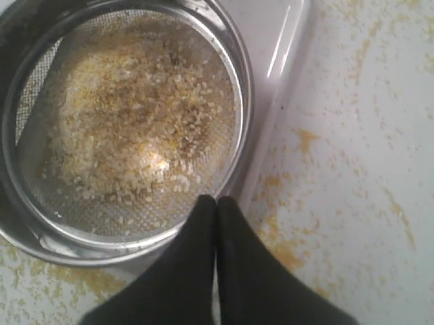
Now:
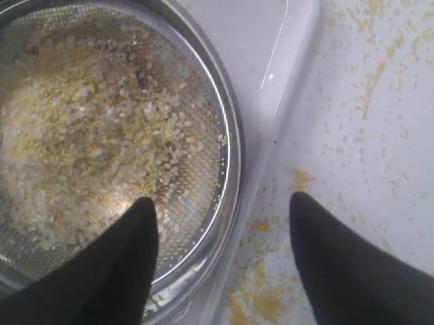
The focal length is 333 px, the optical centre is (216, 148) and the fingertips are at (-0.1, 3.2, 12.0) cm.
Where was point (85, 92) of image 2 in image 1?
[131, 62]
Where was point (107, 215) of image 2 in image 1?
[141, 165]
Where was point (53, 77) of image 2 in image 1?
[108, 52]
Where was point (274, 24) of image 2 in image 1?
[276, 17]
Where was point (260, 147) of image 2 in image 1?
[269, 111]
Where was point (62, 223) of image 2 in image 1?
[104, 170]
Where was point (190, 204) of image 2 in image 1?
[210, 159]
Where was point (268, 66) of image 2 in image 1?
[274, 48]
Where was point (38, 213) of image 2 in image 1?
[86, 160]
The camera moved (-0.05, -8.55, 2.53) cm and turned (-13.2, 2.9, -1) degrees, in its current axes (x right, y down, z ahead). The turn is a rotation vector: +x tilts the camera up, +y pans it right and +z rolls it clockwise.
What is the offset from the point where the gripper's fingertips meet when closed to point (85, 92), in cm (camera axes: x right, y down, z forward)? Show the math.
Same point in image 1: (131, 62)
Lens distortion: small
Without the rotation = (131, 62) rotated by (13.2, -2.9, 1) degrees = (106, -31)
Shift in y = -31 - 92 = -123 px
Pixels from centre = -31 - 148 = -179 px
Depth = (focal length × move down - pixels from centre × move ahead) / shift = (333 × (-8.55) - (-179) × 2.53) / (-123) = (-2847.15 - (-452.87)) / (-123) = -2394.28 / (-123) = 19.5 cm
Right of the camera = (x - centre x) × depth / focal length = (85 - 216) × 19.5 / 333 = -7.7 cm
Down from the camera = (y - centre y) × depth / focal length = (92 - 148) × 19.5 / 333 = -3.3 cm
From the fingertips = (right, down, depth) - fingertips = (-7.7, -3.3, 19.5) - (-0.1, 3.2, 12.0) = (-7.6, -6.5, 7.5) cm
Is that point where the fingertips would close? no
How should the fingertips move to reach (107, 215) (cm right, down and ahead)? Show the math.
Same point in image 1: (141, 165)
Lens distortion: small
Without the rotation = (141, 165) rotated by (13.2, -2.9, 1) degrees = (122, 86)
Shift in y = 86 - 215 = -129 px
Pixels from centre = 86 - 148 = -62 px
Depth = (focal length × move down - pixels from centre × move ahead) / shift = (333 × (-8.55) - (-62) × 2.53) / (-129) = (-2847.15 - (-156.86)) / (-129) = -2690.29 / (-129) = 20.9 cm
Right of the camera = (x - centre x) × depth / focal length = (107 - 216) × 20.9 / 333 = -6.8 cm
Down from the camera = (y - centre y) × depth / focal length = (215 - 148) × 20.9 / 333 = 4.2 cm
From the fingertips = (right, down, depth) - fingertips = (-6.8, 4.2, 20.9) - (-0.1, 3.2, 12.0) = (-6.7, 1.0, 8.9) cm
Is that point where the fingertips would close? no
